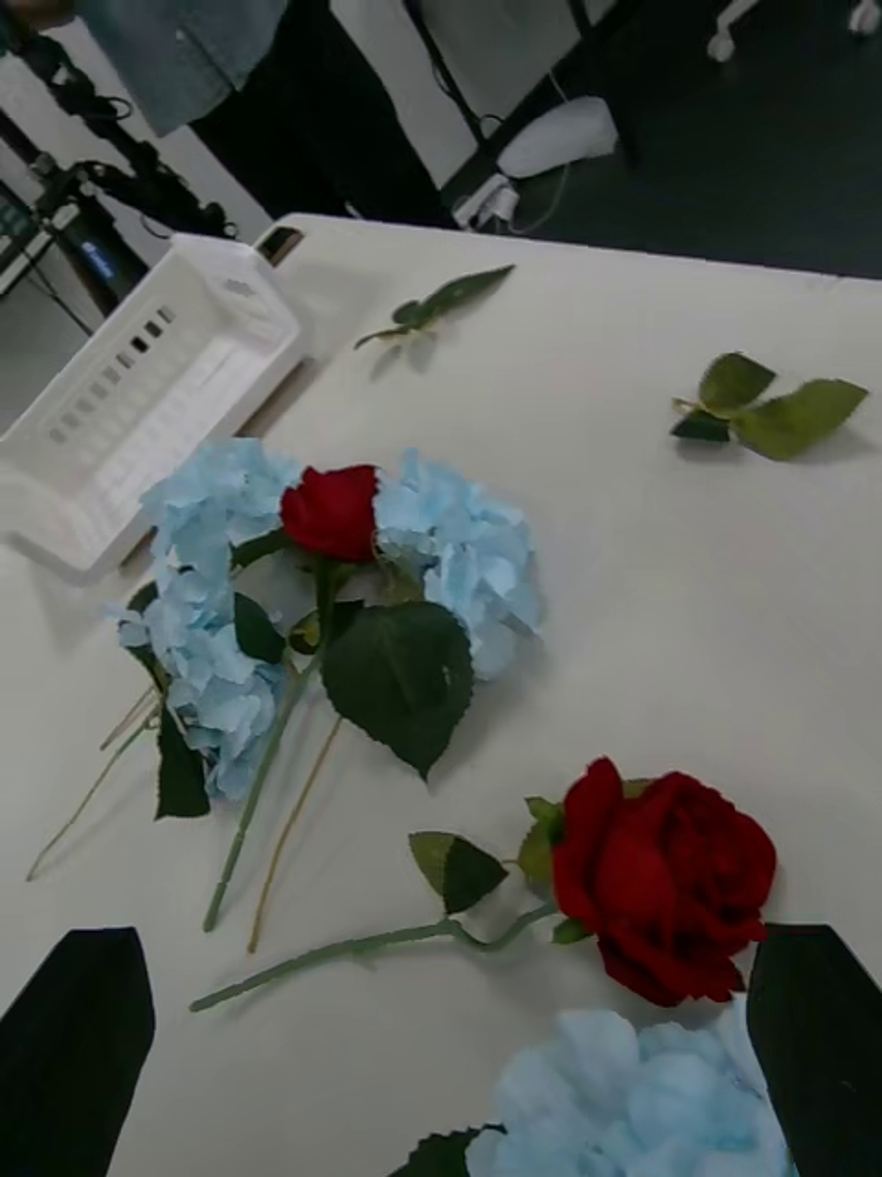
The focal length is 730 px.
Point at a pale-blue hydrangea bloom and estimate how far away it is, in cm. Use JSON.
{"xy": [463, 548], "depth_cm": 39.4}
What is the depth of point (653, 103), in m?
2.123
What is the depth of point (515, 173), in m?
2.284
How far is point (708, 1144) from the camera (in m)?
0.195
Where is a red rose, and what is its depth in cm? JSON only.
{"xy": [666, 892], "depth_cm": 24.2}
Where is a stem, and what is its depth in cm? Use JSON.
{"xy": [451, 929], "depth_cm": 34.1}
